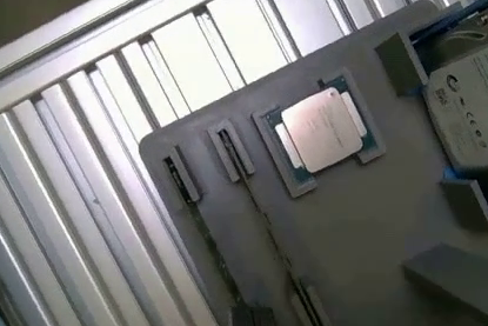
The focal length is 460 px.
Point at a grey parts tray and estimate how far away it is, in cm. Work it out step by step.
Location: (351, 221)
Edges: (197, 277), (446, 163)
Size in the image = √((446 - 197)² + (277 - 163)²) = 274 px
Physical size ≈ 17.4 cm
Distance from the camera = focal length × physical size / size in the image = 460 × 17.4 / 274 = 29.2 cm
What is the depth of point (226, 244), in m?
0.293
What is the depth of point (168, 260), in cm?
30.3
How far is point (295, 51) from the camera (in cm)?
29.7
